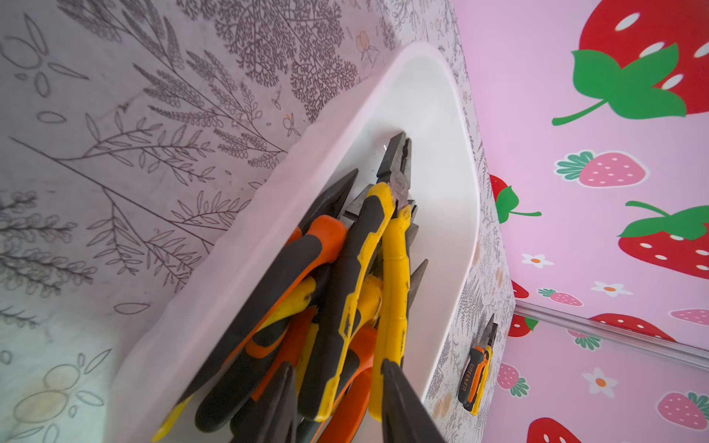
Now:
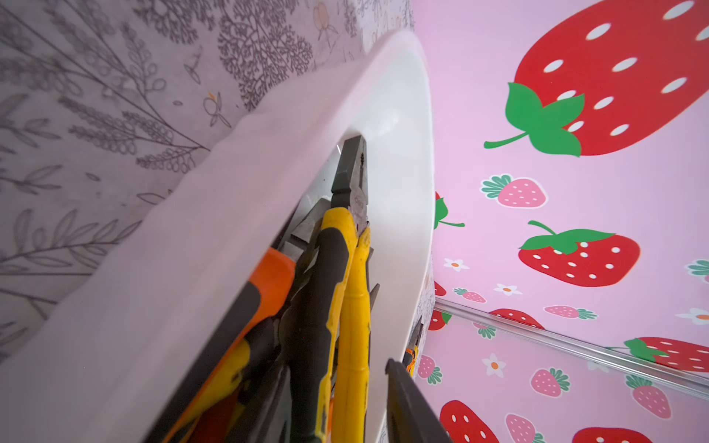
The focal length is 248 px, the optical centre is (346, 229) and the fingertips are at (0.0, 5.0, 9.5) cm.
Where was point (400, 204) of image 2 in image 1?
[444, 190]
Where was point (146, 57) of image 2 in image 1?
[251, 99]
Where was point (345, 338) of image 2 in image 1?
[386, 294]
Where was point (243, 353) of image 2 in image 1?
[310, 282]
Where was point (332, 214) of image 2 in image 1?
[374, 188]
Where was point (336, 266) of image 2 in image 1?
[371, 221]
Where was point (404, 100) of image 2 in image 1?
[433, 97]
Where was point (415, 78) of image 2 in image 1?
[437, 73]
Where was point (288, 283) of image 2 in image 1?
[342, 241]
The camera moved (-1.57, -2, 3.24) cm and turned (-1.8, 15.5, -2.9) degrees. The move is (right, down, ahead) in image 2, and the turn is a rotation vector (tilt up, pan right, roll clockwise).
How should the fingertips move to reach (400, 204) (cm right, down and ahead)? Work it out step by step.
Same point in image 1: (444, 190)
Lens distortion: small
Without the rotation = (444, 190) rotated by (1.8, -15.5, 2.9) degrees = (375, 188)
Disparity in x = 375 - 400 = -25 px
Pixels from centre = 375 - 346 = 29 px
Depth = (focal length × move right - pixels from centre × move ahead) / disparity = (248 × (-1.57) - 29 × 3.24) / (-25) = (-389.36 - 93.96) / (-25) = -483.32 / (-25) = 19.3 cm
Right of the camera ≈ 4.3 cm
Down from the camera ≈ -1.8 cm
Offset = (right, down, depth) - fingertips = (4.3, -1.8, 19.3) - (0.0, 5.0, 9.5) = (4.3, -6.8, 9.8) cm
Between the fingers? no
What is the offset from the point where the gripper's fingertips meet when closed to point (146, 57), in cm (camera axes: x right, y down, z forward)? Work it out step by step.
Same point in image 1: (251, 99)
Lens distortion: small
Without the rotation = (251, 99) rotated by (1.8, -15.5, 2.9) degrees = (169, 60)
Disparity in x = 169 - 146 = 23 px
Pixels from centre = 169 - 346 = -177 px
Depth = (focal length × move right - pixels from centre × move ahead) / disparity = (248 × (-1.57) - (-177) × 3.24) / 23 = (-389.36 - (-573.48)) / 23 = 184.12 / 23 = 8.0 cm
Right of the camera ≈ -6.4 cm
Down from the camera ≈ -5.2 cm
Offset = (right, down, depth) - fingertips = (-6.4, -5.2, 8.0) - (0.0, 5.0, 9.5) = (-6.4, -10.2, -1.5) cm
Between the fingers? no
